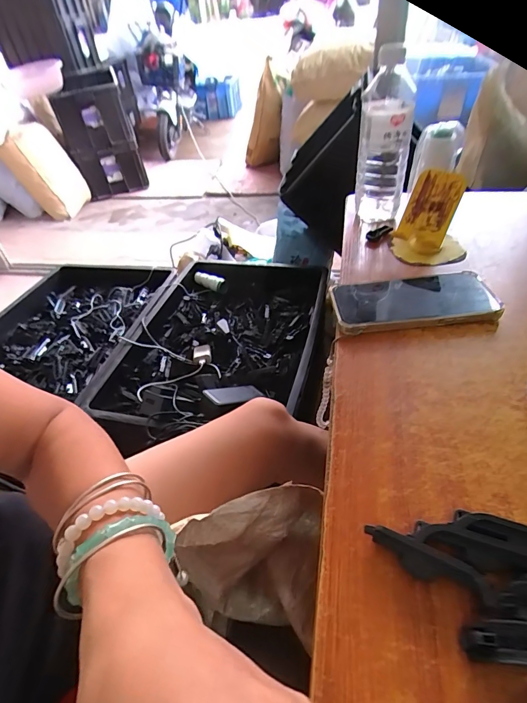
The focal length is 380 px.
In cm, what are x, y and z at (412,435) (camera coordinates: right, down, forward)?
(11.9, 6.7, 30.7)

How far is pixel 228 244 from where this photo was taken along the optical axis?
4.439ft

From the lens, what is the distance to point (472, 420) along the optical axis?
314 mm

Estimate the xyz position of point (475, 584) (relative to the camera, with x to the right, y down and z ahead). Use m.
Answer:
(0.118, 0.130, 0.214)

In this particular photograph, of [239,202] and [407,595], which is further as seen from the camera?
[239,202]

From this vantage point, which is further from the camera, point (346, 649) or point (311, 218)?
point (311, 218)

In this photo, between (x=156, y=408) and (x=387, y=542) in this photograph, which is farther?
(x=156, y=408)

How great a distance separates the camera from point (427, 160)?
1.848 ft

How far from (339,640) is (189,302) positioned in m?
0.919

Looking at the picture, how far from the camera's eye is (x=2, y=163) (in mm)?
2249

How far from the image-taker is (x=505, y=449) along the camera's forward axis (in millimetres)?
291

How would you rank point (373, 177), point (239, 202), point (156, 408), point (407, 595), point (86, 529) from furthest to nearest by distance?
point (239, 202) → point (156, 408) → point (373, 177) → point (407, 595) → point (86, 529)

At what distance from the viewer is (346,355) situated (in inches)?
14.91

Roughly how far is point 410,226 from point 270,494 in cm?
37.5

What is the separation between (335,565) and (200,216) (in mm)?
2236

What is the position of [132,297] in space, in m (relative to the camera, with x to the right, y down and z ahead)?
(-0.381, -0.156, 1.114)

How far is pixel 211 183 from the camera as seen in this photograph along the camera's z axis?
8.486 feet

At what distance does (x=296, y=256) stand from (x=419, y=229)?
67.8cm

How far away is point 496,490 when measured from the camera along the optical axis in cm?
26.8

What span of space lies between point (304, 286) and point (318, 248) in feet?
0.516

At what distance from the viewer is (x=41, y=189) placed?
7.490 feet

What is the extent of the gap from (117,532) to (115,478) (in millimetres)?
47

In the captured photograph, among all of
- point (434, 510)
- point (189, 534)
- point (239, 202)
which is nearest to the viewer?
point (434, 510)
